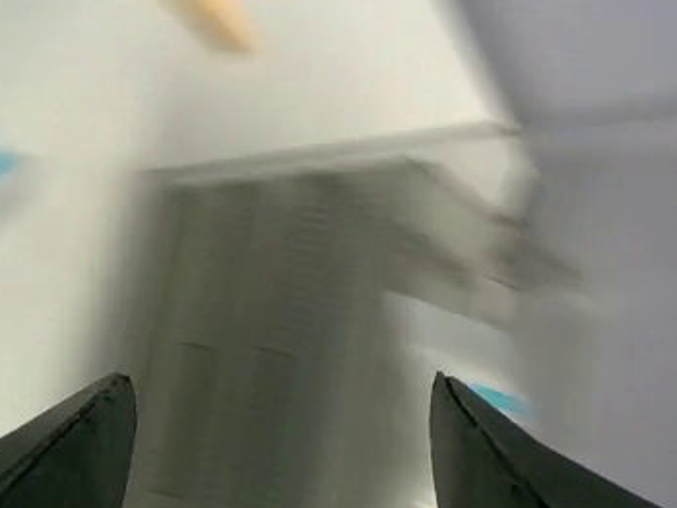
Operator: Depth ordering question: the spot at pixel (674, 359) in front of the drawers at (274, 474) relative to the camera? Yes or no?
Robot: no
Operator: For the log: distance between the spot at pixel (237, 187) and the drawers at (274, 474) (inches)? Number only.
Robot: 5.8
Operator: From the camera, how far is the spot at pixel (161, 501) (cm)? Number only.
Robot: 35.3
